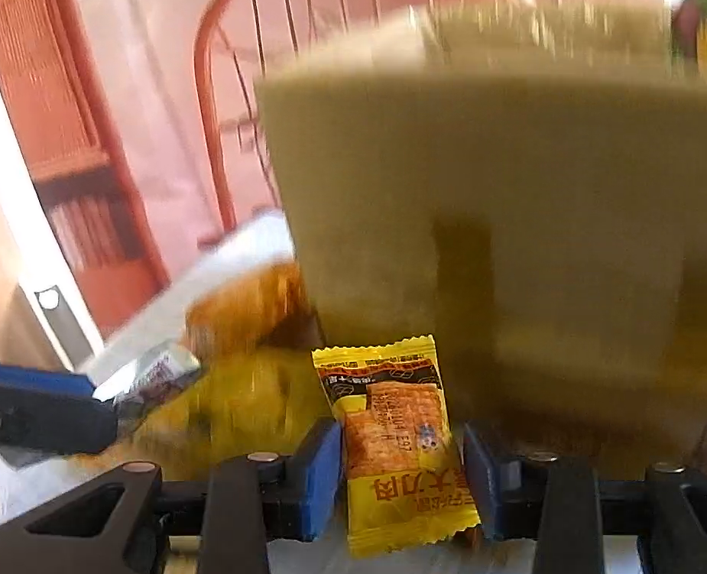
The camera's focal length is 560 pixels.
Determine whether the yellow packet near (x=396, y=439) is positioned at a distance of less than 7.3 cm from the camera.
no

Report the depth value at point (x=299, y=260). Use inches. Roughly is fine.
13 in

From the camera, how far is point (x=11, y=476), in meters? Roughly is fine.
0.37 m

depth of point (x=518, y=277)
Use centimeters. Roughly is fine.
25 cm

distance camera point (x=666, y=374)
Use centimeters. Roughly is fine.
22 cm

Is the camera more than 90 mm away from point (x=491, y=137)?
yes

